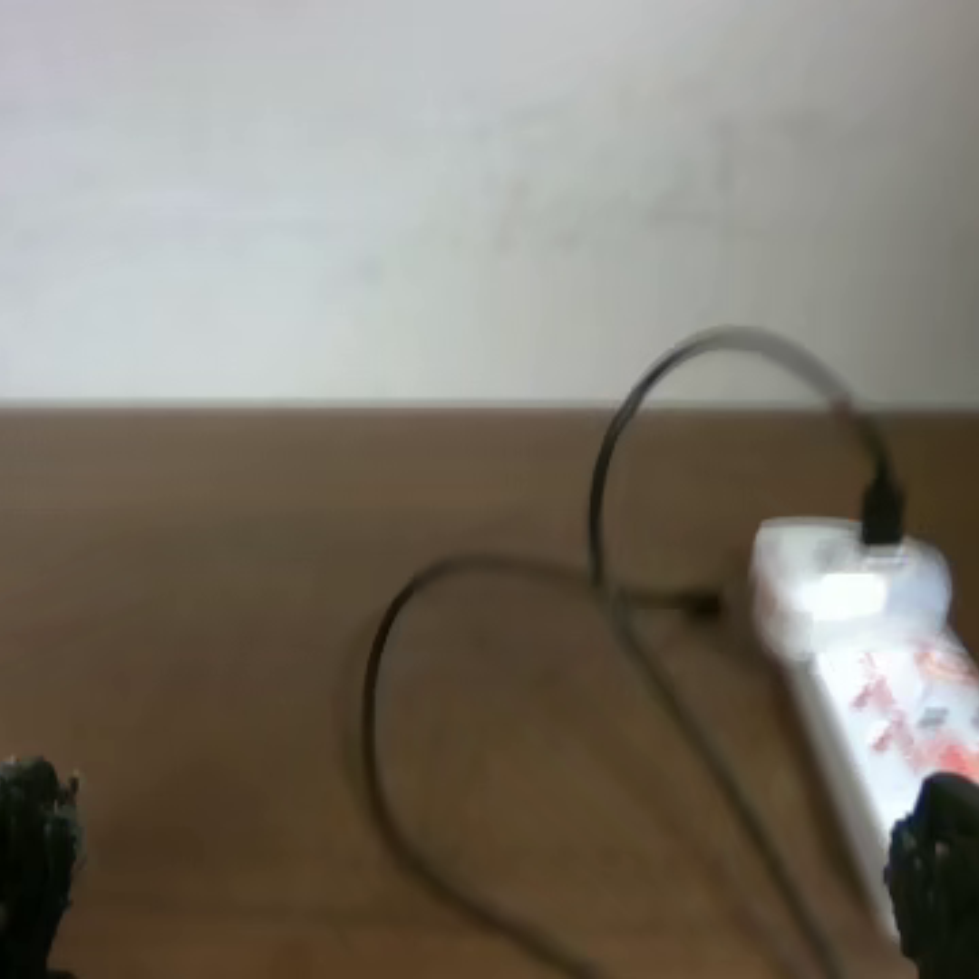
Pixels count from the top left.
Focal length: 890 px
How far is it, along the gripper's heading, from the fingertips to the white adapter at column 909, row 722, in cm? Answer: The gripper's remaining advance to be level with the white adapter at column 909, row 722 is 17.9 centimeters.
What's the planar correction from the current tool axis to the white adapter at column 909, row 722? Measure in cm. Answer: The sideways and vertical offset from the gripper's axis to the white adapter at column 909, row 722 is 14.7 centimeters right and 13.5 centimeters down.
